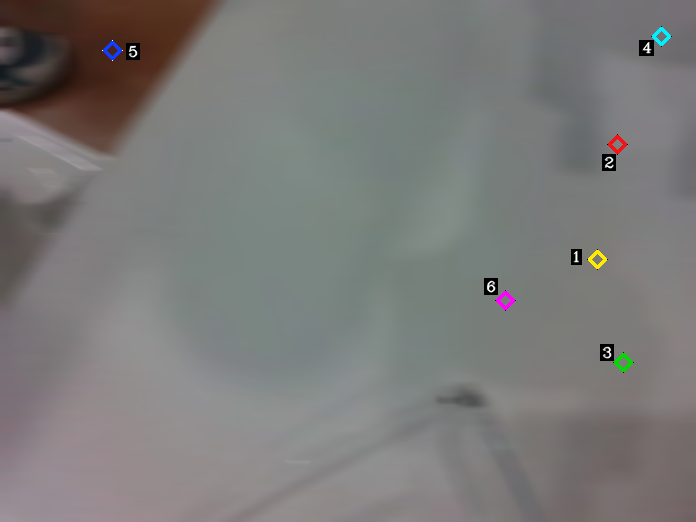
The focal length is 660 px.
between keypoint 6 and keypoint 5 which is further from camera Keypoint 5
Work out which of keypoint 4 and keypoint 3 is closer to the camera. Keypoint 3
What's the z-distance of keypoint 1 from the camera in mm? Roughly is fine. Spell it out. Two hundred sixty-four millimetres
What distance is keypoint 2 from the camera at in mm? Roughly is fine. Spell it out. Two hundred eighty-two millimetres
